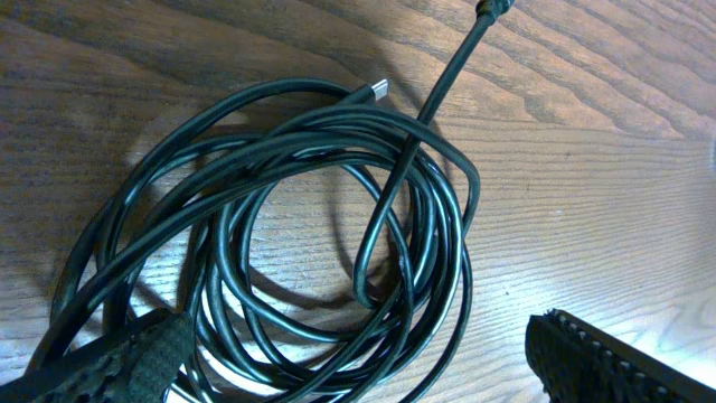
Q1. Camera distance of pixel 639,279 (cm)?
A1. ~31.5 centimetres

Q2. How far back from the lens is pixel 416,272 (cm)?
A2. ~15.4 centimetres

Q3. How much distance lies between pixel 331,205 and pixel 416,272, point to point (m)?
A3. ~0.046 metres

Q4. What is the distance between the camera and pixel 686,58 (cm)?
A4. ~27.1 centimetres

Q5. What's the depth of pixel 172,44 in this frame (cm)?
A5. ~10.6 centimetres

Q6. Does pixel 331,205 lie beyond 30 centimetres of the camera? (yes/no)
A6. No

